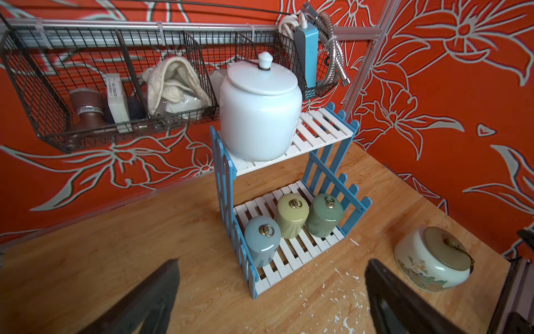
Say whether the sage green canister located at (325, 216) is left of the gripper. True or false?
False.
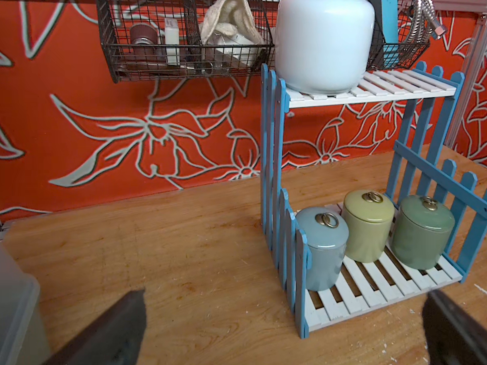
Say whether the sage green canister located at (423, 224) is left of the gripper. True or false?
False.
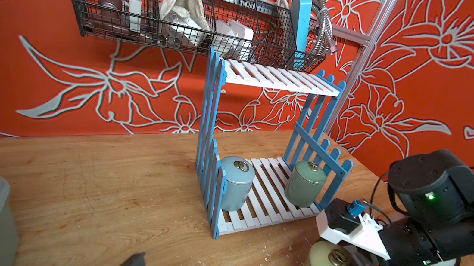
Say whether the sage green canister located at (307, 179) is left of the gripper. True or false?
False.
